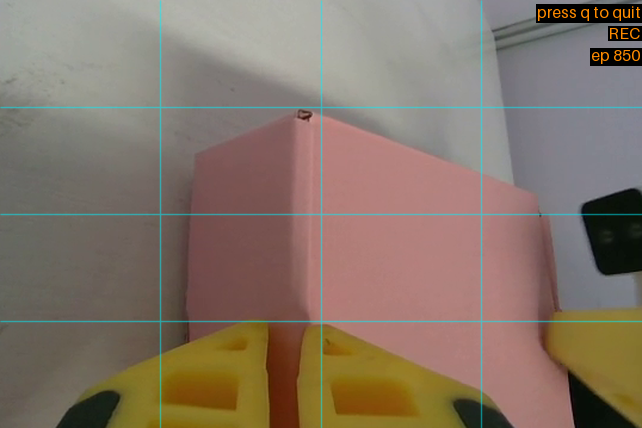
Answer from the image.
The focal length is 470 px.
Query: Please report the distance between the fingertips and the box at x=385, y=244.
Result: Roughly 4.2 cm.
